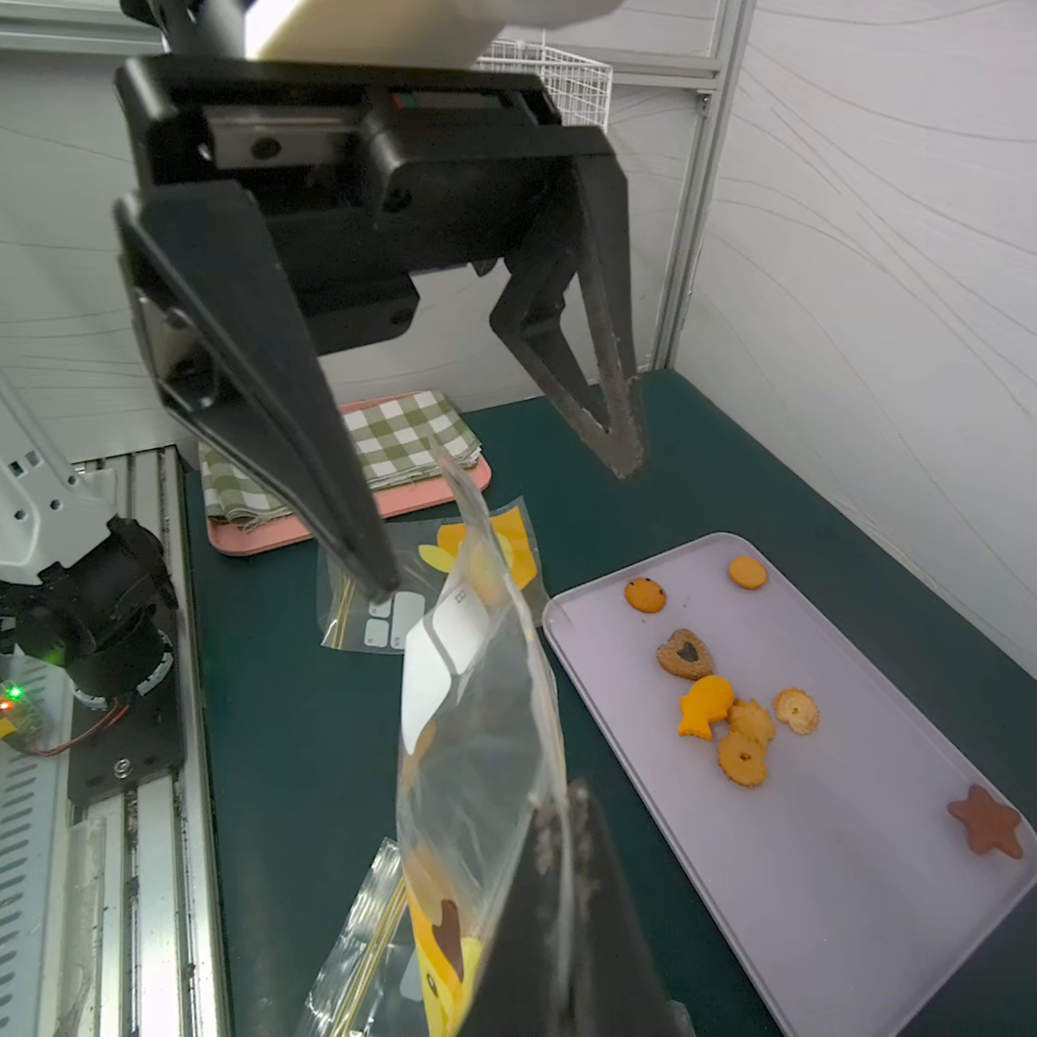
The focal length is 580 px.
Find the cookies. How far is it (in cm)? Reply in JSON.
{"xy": [717, 705], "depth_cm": 52.0}
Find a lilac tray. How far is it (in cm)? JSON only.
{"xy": [830, 808], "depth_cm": 47.8}
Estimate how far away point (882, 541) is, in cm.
73.4
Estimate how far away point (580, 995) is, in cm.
6.2
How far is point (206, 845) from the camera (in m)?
0.41
